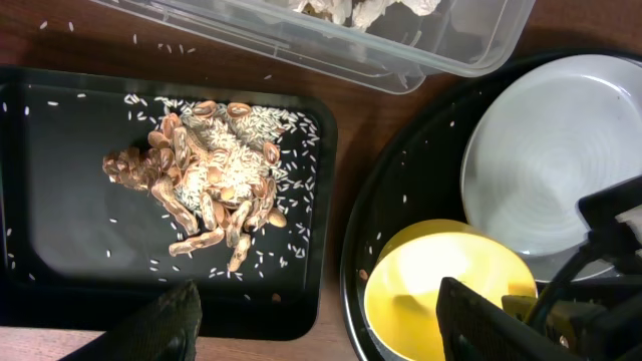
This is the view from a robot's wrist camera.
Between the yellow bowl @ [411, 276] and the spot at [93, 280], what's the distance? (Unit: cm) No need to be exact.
27 cm.

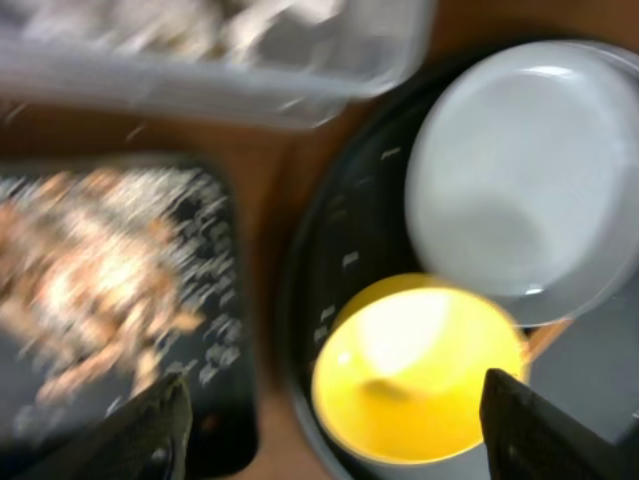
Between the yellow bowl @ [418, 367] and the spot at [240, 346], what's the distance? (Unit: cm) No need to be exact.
12 cm.

